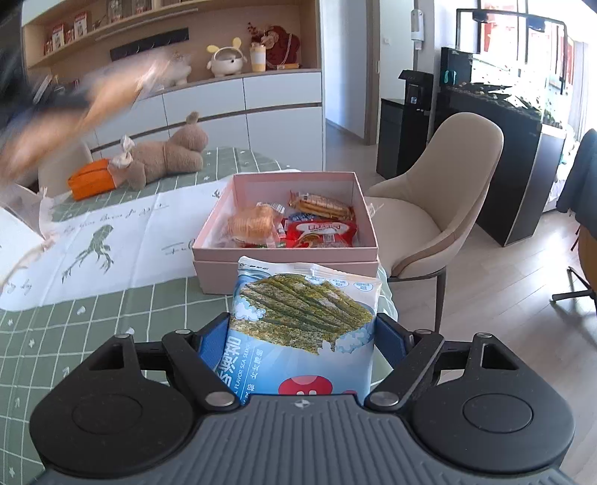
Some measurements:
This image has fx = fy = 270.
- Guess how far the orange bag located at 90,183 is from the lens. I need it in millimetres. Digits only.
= 556
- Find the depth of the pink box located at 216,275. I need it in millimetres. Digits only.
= 297
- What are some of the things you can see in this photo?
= There is a snack bag held by a gripper, an open box of snacks, a table with a checked cloth, a plush toy, a chair, cabinets and a fish tank.
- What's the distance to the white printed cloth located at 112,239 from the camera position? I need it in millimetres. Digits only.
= 420
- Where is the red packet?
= Inside the pink box
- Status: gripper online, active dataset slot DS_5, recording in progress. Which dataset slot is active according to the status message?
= DS_5
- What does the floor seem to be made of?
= Wood or wood-look planks
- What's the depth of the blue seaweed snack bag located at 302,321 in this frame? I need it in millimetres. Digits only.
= 123
